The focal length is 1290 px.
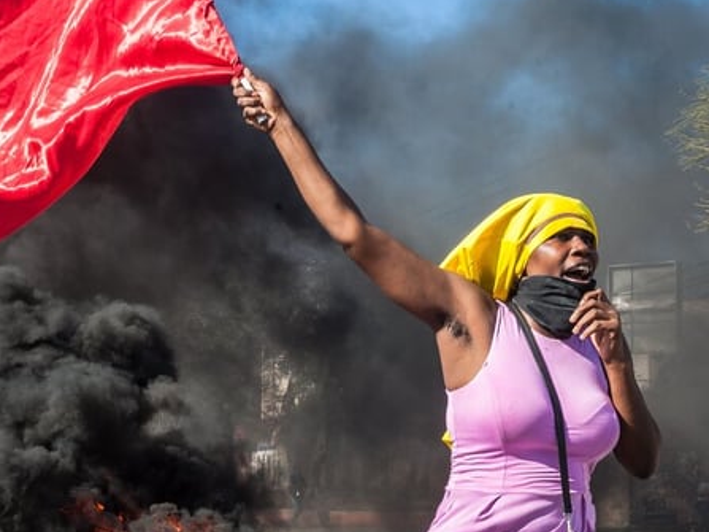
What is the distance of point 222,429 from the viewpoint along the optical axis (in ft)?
39.4

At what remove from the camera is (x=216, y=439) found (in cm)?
1091

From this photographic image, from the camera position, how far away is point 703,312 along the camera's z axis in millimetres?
23639

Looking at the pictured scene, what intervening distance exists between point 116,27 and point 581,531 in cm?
273

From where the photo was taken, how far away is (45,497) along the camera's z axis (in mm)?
9316

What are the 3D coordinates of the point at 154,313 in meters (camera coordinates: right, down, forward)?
(-1.89, 0.45, 12.18)

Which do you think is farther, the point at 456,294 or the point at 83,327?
the point at 83,327

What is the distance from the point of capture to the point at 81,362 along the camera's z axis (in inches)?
434

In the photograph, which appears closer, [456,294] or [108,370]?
[456,294]

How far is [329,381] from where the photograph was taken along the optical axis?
2023 centimetres

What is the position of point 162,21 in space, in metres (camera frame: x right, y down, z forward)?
(-0.62, -0.79, 4.17)

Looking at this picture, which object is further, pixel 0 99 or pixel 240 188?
pixel 240 188

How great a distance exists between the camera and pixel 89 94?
4.71 m

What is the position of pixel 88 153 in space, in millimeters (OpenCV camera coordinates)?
(-967, -408, 4649)

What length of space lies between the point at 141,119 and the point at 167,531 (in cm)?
870

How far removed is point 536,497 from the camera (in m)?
2.50

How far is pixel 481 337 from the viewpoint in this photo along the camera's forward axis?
2.57 meters

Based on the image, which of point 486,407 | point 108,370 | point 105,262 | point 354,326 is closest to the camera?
point 486,407

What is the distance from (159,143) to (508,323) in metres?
14.1

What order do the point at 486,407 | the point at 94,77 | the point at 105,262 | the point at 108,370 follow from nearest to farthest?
the point at 486,407, the point at 94,77, the point at 108,370, the point at 105,262

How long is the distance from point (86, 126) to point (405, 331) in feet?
50.0

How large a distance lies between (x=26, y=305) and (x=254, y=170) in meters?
5.46

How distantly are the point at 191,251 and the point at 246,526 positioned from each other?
7.74 metres
